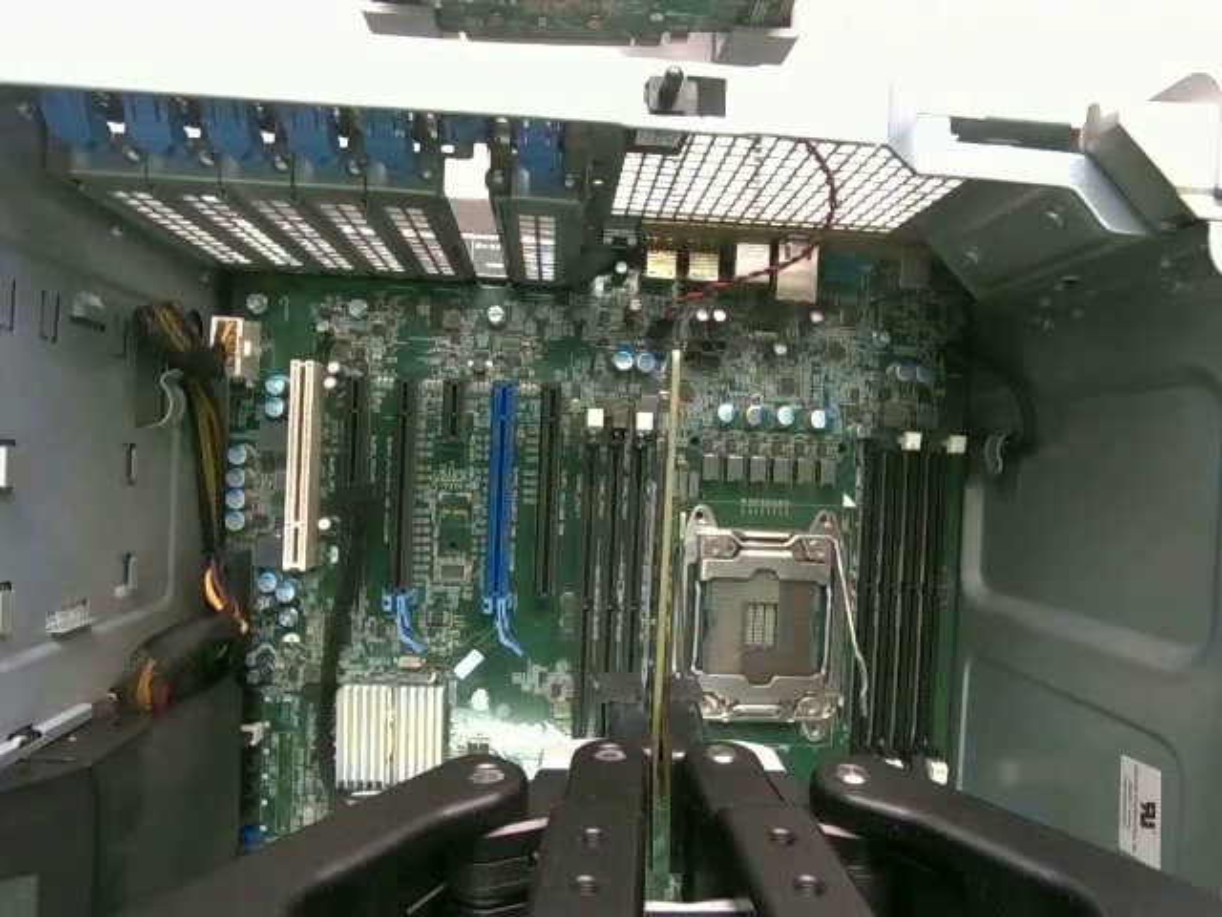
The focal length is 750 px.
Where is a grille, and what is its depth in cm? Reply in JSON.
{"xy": [764, 182], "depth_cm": 24.9}
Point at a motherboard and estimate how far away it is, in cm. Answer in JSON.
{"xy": [449, 574], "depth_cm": 32.5}
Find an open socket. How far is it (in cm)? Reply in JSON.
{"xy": [758, 621], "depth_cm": 33.2}
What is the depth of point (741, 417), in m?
0.333
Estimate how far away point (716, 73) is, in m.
0.179
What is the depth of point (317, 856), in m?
0.081
